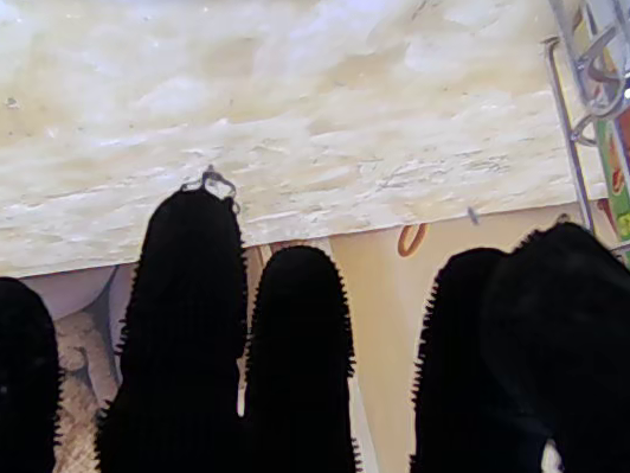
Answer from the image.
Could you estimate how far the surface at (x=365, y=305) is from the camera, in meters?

Roughly 0.42 m from the viewpoint.

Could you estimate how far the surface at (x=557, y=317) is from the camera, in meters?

Roughly 0.07 m from the viewpoint.

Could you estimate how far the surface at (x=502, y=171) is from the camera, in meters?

Roughly 0.36 m from the viewpoint.

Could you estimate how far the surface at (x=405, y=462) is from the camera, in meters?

Roughly 0.39 m from the viewpoint.

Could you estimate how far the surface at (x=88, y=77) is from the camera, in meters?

Roughly 0.19 m from the viewpoint.

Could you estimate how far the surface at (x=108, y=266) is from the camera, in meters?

Roughly 0.39 m from the viewpoint.

